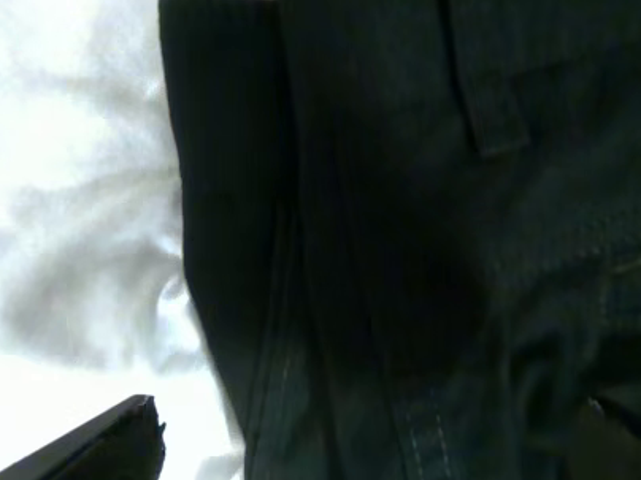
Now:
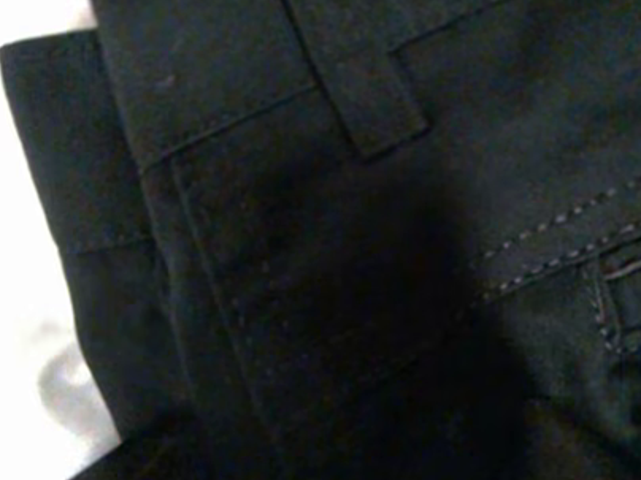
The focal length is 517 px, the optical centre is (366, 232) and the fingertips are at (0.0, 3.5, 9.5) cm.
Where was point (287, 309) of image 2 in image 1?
[412, 265]
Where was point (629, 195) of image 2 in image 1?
[638, 215]
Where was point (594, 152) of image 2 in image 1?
[626, 182]
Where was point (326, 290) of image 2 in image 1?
[442, 258]
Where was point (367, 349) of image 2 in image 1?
[460, 301]
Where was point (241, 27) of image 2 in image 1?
[410, 38]
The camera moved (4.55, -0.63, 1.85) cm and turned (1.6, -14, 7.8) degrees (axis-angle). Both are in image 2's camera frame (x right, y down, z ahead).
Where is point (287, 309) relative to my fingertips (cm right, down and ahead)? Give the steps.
Same point in image 1: (412, 265)
Lens distortion: small
Without the rotation = (412, 265) rotated by (-1.6, 14, -7.8) degrees = (550, 266)
Parallax in x = 550 − 287 = 263 px
Pixels from centre = 550 − 366 = 184 px
Depth = (focal length × move right − pixels from centre × move ahead) / parallax = (517 × 4.55 − 184 × 1.85) / 263 = (2352.35 − 340.4) / 263 = 2011.95 / 263 = 7.7 cm
Right of the camera = (x − centre x) × depth / focal length = (287 − 366) × 7.7 / 517 = -1.2 cm
Down from the camera = (y − centre y) × depth / focal length = (309 − 232) × 7.7 / 517 = 1.1 cm
Offset = (right, down, depth) − fingertips = (-1.2, 1.1, 7.7) − (0.0, 3.5, 9.5) = (-1.2, -2.4, -1.8) cm
Between the fingers? no
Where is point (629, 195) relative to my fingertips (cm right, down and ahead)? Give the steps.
Same point in image 1: (638, 215)
Lens distortion: small
Without the rotation = (638, 215) rotated by (-1.6, 14, -7.8) degrees = (821, 175)
Parallax in x = 821 − 629 = 192 px
Pixels from centre = 821 − 366 = 455 px
Depth = (focal length × move right − pixels from centre × move ahead) / parallax = (517 × 4.55 − 455 × 1.85) / 192 = (2352.35 − 841.75) / 192 = 1510.6 / 192 = 7.9 cm
Right of the camera = (x − centre x) × depth / focal length = (629 − 366) × 7.9 / 517 = 4.0 cm
Down from the camera = (y − centre y) × depth / focal length = (195 − 232) × 7.9 / 517 = -0.6 cm
Offset = (right, down, depth) − fingertips = (4.0, -0.6, 7.9) − (0.0, 3.5, 9.5) = (4.0, -4.1, -1.6) cm
Between the fingers? no
